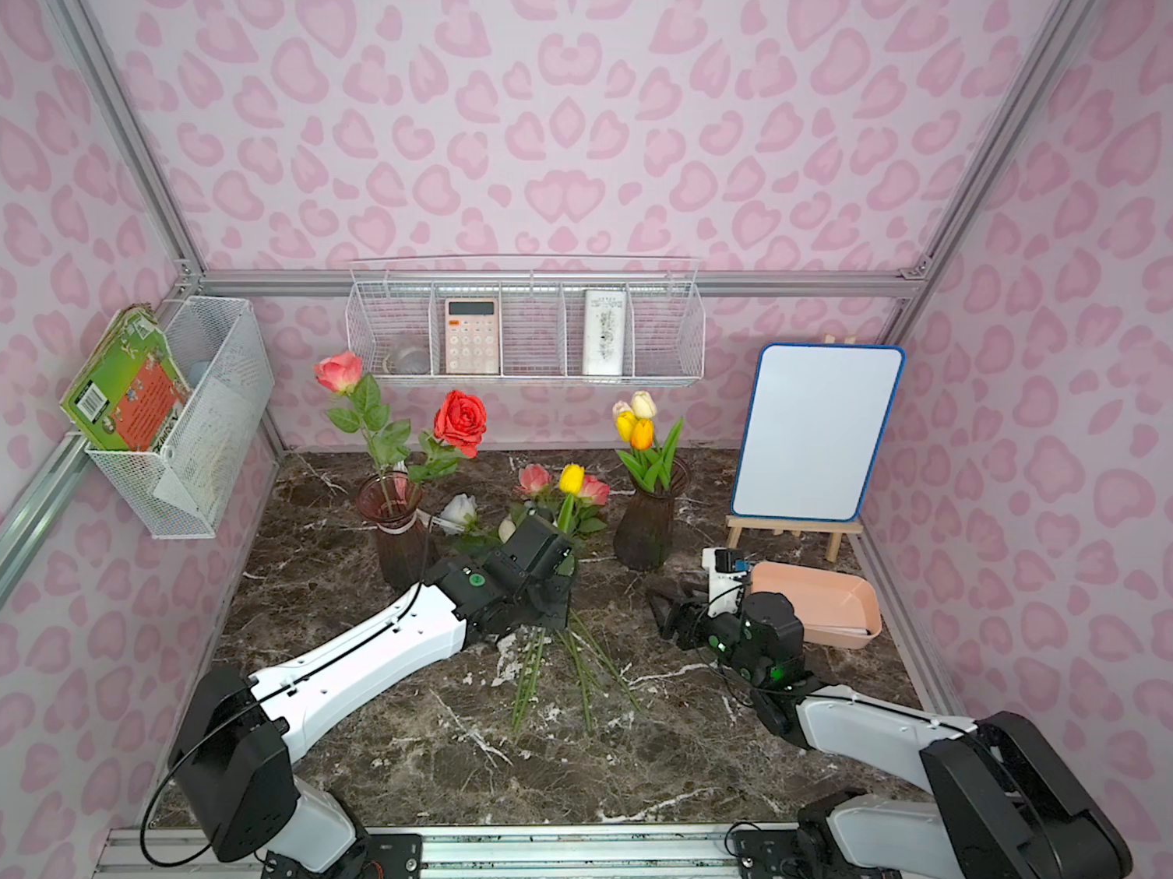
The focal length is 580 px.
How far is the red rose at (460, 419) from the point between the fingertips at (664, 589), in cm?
40.4
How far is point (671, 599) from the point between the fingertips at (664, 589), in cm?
8.3
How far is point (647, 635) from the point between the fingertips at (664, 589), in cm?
11.7
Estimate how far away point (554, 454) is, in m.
1.221
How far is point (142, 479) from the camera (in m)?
0.772
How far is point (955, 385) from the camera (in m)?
0.938
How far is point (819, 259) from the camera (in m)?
0.966
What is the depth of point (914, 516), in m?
1.045
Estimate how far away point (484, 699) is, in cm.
89.4
